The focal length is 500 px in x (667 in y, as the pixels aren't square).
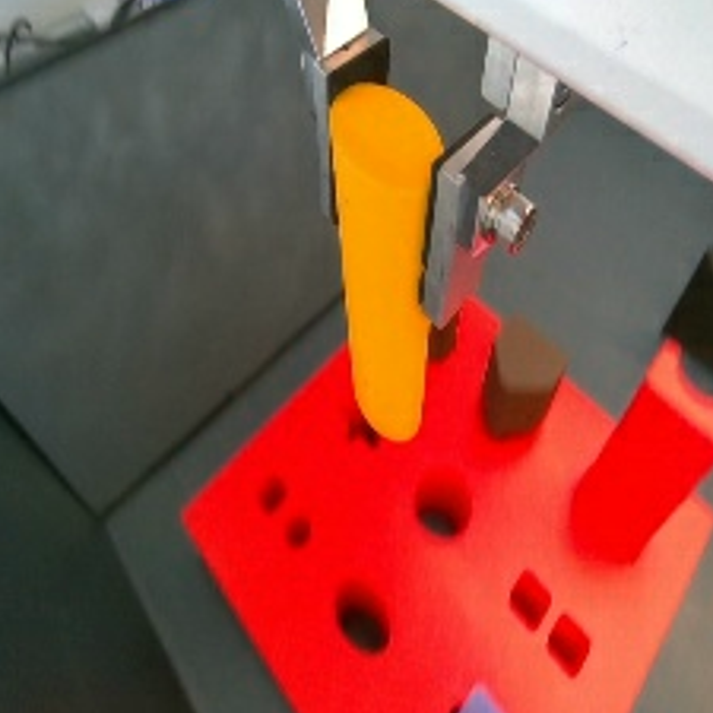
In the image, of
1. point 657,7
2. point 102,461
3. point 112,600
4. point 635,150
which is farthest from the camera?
point 635,150

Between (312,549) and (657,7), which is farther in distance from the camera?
(312,549)

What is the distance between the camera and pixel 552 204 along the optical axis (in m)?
0.494

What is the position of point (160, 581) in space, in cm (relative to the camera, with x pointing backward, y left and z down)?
(-33.5, 13.1, 11.3)

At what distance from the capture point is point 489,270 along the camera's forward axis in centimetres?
45.5

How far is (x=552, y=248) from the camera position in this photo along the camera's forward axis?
0.467 metres

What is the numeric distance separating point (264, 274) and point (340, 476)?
0.154m

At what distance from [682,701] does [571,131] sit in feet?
1.419

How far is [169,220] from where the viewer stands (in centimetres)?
36.4

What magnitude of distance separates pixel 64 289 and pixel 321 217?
0.198 m

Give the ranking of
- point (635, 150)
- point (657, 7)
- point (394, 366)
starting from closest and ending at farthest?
point (657, 7) → point (394, 366) → point (635, 150)

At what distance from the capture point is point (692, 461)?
0.217 meters

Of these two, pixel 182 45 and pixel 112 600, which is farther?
pixel 182 45

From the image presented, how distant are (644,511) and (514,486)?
7.3 cm

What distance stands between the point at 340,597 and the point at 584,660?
0.135 meters

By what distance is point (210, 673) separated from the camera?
12.18 inches

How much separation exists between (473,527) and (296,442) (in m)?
0.118

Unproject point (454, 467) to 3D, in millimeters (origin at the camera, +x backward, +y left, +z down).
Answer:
(-313, -62, 52)

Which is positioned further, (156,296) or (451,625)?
(156,296)

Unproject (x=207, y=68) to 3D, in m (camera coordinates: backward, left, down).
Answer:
(-0.372, 0.112, -0.164)

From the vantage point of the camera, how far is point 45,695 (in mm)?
212

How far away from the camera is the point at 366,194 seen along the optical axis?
0.414 feet

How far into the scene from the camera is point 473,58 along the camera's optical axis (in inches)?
19.51
